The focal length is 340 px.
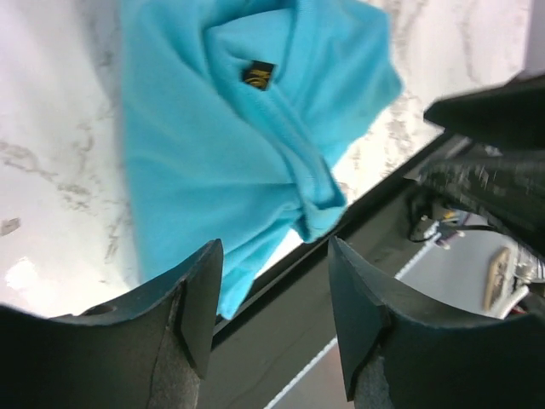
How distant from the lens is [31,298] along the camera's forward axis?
0.19m

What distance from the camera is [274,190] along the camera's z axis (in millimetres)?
187

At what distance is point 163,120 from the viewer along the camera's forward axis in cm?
17.9

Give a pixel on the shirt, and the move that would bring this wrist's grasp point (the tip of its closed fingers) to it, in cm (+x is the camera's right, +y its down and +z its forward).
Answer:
(229,146), offset (-2.4, -5.1, 3.2)

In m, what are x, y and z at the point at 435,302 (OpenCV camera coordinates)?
(0.040, 0.025, 0.084)

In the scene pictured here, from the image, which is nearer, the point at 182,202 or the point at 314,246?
the point at 182,202

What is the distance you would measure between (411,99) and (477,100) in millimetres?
219

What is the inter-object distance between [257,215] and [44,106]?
0.407ft

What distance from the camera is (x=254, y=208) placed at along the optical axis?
19.0 cm

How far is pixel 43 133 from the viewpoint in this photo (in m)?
0.17

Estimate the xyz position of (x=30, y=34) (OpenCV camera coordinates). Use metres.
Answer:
(-0.119, -0.082, 0.159)

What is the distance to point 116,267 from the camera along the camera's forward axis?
21.6 cm

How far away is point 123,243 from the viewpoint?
21.4 centimetres

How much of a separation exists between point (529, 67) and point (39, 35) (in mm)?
684

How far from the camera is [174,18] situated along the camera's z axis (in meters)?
0.16

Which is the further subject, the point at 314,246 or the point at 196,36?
the point at 314,246

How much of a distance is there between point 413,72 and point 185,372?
369 mm

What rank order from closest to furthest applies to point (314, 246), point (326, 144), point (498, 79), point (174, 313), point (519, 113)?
point (174, 313) < point (519, 113) < point (326, 144) < point (314, 246) < point (498, 79)
